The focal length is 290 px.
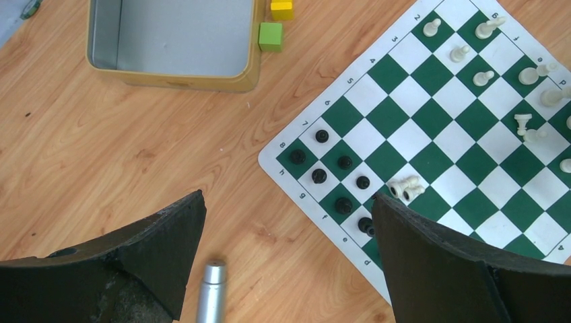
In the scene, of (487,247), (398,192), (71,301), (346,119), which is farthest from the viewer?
(346,119)

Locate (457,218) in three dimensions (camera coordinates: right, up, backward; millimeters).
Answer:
(196, -64, -340)

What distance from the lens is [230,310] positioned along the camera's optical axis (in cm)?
35.8

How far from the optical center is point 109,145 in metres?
0.369

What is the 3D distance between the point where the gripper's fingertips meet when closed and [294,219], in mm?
210

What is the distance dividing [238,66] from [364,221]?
9.44 inches

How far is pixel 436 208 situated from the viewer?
1.120ft

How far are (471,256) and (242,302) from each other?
0.336 metres

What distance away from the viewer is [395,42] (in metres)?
0.345

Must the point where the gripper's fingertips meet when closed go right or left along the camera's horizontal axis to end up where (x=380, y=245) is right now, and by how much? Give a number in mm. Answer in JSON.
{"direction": "right", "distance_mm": 43}

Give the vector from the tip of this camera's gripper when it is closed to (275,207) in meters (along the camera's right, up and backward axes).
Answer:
(-0.017, -0.035, -0.206)

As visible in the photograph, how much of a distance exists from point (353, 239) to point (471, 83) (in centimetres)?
23.1

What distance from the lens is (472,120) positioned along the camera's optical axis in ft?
1.112

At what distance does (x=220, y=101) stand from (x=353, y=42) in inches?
6.99

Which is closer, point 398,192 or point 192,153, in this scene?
point 398,192

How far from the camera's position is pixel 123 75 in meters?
0.321

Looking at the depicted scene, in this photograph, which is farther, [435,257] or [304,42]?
[304,42]

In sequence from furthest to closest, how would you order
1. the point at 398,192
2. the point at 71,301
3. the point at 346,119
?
the point at 346,119
the point at 398,192
the point at 71,301

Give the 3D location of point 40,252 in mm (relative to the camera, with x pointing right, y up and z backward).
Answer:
(-326, -114, -374)

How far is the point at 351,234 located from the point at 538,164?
0.756 ft

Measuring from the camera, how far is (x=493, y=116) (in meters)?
0.337

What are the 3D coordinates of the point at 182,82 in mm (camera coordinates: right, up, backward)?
(-121, 92, -326)

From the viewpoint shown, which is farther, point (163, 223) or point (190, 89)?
point (190, 89)

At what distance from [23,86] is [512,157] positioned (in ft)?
2.023

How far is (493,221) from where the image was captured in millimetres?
337

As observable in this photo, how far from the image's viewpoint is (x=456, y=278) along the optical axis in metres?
0.075

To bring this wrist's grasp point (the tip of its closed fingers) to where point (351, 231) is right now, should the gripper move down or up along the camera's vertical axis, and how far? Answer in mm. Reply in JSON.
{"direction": "down", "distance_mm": 63}
